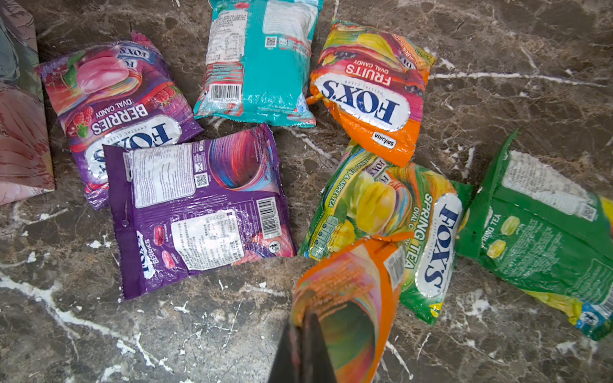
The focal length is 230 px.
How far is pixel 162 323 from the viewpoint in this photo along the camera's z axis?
0.222 m

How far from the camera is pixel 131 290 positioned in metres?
0.206

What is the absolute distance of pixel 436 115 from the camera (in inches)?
10.96

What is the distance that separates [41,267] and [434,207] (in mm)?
399

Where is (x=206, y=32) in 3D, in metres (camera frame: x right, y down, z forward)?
(-0.126, -0.187, 0.289)

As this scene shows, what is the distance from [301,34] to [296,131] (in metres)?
0.095

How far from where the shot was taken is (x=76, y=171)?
0.814ft

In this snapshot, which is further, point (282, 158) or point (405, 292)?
point (282, 158)

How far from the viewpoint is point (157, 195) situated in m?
0.213

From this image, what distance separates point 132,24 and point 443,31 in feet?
1.296

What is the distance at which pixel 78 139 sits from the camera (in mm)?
227

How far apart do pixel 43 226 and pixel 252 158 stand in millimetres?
231

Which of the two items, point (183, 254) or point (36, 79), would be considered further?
point (36, 79)

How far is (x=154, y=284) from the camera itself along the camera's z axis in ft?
0.712

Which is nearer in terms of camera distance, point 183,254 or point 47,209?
point 183,254

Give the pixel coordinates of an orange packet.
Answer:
[351,311]

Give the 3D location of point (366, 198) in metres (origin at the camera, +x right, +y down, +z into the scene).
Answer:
(0.057, 0.007, 0.222)

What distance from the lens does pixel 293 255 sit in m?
0.227
